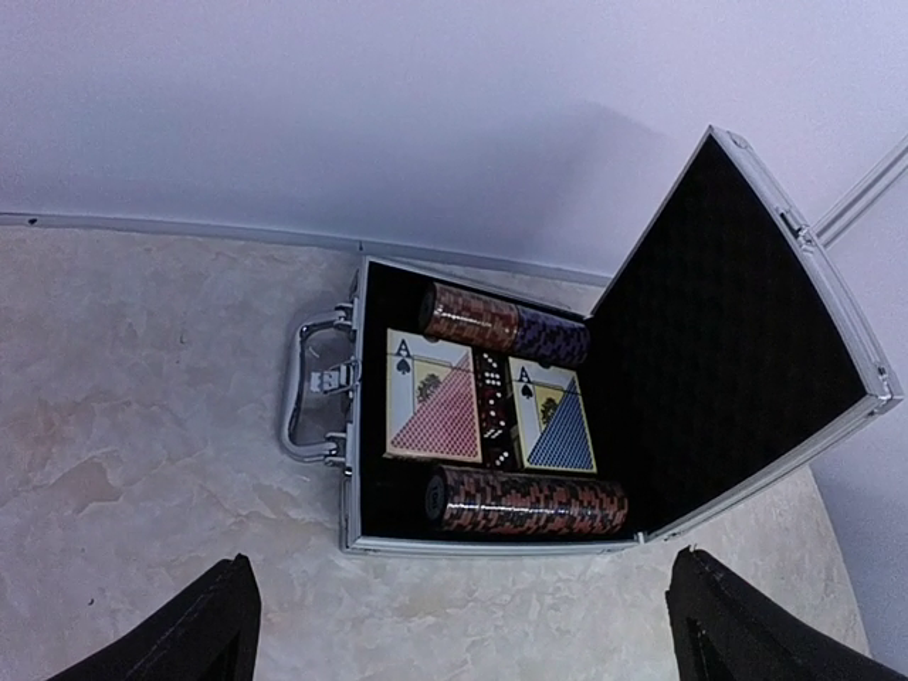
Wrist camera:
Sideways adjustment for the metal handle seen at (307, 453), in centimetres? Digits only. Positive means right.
-8.5
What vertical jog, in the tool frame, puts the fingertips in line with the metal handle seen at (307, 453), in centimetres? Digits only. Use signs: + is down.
8.9
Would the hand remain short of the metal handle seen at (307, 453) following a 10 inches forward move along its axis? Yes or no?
No
